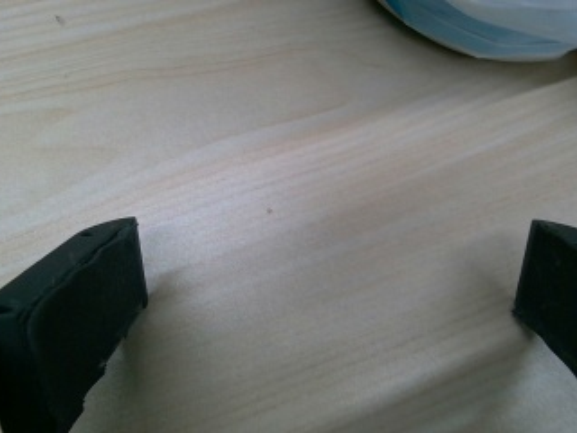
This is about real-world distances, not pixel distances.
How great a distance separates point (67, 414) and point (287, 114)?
95mm

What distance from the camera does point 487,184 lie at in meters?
0.112

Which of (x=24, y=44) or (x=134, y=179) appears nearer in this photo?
(x=134, y=179)

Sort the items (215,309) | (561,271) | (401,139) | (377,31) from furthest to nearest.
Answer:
1. (377,31)
2. (401,139)
3. (215,309)
4. (561,271)

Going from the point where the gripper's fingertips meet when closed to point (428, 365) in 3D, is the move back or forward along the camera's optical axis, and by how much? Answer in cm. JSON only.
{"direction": "back", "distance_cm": 2.2}

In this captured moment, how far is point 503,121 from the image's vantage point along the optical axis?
122 millimetres

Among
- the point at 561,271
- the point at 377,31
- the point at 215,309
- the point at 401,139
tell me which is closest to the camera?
the point at 561,271

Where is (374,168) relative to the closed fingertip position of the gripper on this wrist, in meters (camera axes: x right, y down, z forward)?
(0.013, -0.022, 0.002)

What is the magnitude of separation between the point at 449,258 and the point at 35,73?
0.472ft

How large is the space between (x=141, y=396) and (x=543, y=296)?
9.0cm

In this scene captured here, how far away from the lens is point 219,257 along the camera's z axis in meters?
0.104

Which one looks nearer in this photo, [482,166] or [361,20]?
[482,166]

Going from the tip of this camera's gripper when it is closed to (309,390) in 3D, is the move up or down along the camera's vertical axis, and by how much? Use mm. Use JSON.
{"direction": "down", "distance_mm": 33}

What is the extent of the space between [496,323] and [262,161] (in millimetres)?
76

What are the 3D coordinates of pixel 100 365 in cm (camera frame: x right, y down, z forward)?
(-3.4, 2.7, 7.1)

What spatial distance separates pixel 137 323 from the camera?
0.097 m

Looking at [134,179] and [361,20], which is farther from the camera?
[361,20]

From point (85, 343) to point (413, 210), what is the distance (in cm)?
8.5

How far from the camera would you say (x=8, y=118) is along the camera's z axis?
124mm

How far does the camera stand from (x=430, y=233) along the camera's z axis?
0.106 metres

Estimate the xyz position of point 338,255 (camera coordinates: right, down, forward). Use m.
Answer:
(0.013, 0.010, 0.104)

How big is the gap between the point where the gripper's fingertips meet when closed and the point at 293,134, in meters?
0.035

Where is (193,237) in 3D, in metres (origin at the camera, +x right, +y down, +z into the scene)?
(-0.026, 0.006, 0.107)

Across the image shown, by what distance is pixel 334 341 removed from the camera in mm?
94

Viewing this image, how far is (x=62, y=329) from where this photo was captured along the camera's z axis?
0.061m

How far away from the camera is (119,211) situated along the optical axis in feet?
0.361

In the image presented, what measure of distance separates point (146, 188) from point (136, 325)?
0.126ft
